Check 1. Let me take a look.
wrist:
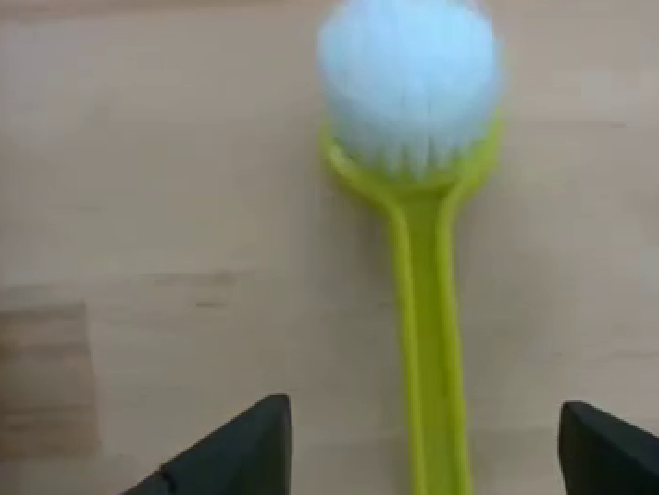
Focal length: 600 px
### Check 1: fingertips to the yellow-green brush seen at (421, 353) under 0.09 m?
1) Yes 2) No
1

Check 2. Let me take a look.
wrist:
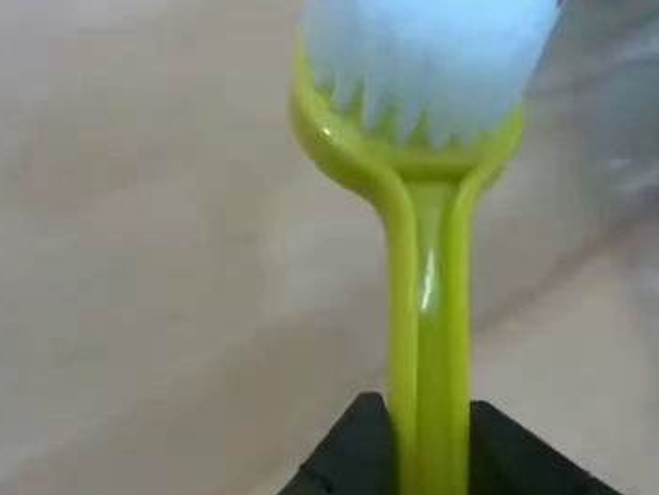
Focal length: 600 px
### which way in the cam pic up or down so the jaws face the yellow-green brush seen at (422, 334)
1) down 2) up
2

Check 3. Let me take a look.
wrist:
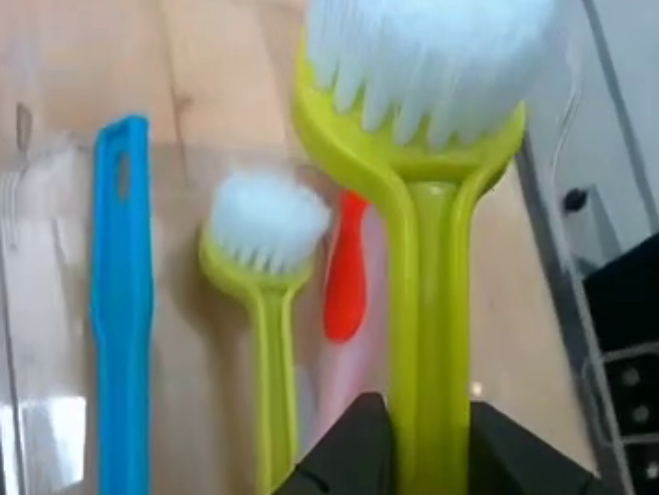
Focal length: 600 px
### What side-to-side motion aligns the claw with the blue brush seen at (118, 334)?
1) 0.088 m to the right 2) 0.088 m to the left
2

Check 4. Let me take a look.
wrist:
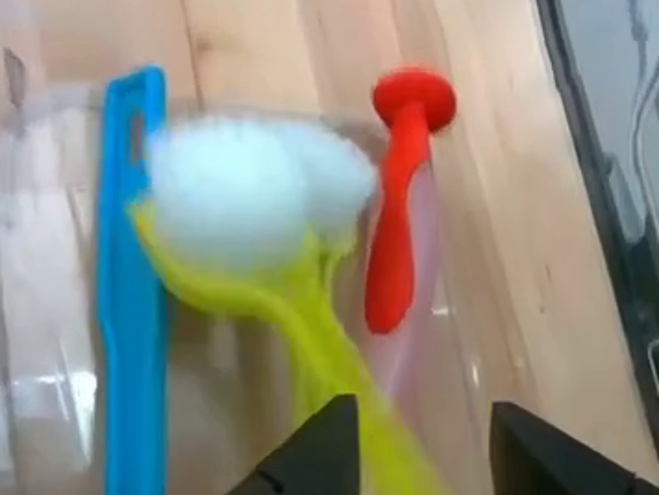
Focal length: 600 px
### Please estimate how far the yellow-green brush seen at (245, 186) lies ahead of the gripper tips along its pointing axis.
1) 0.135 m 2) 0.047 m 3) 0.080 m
2

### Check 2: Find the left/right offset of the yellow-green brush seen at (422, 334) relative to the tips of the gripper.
0.003 m to the left

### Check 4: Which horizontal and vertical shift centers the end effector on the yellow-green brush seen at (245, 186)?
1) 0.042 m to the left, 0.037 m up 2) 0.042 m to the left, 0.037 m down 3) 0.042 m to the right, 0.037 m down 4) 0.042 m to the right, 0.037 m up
1

